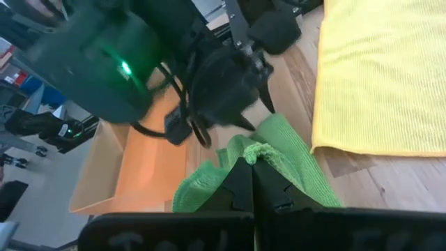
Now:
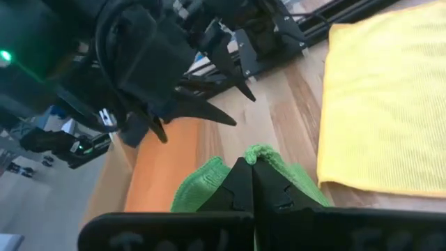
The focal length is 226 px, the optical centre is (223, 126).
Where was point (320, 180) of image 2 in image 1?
[314, 146]
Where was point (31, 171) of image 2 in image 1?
[24, 162]
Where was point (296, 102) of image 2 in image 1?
[290, 71]
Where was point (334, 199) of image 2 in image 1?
[329, 164]
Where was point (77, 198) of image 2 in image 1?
[73, 186]
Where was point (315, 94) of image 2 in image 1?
[309, 61]
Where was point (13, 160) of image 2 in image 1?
[5, 152]
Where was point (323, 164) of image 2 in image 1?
[318, 130]
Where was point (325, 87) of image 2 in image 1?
[320, 53]
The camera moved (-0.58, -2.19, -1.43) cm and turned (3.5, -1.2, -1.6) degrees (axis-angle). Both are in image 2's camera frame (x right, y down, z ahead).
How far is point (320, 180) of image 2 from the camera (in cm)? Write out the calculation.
In image 1: (314, 146)
Lens distortion: small
With the camera's turn undone = (314, 146) rotated by (-3.5, 1.2, 1.6) degrees = (319, 163)
Parallax in y = 163 - 180 = -17 px
Pixels from centre = 163 - 126 = 37 px
Depth = (focal length * move down - pixels from centre * move ahead) / parallax = (226 * (-2.19) - 37 * (-1.43)) / (-17) = (-494.94 - (-52.91)) / (-17) = -442.03 / (-17) = 26.0 cm
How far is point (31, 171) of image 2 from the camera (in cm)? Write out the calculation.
In image 1: (24, 162)
Lens distortion: small
With the camera's turn undone = (24, 162) rotated by (-3.5, 1.2, 1.6) degrees = (29, 170)
Parallax in x = 29 - 31 = -2 px, too small to triangulate
Depth ≈ 354.7 cm
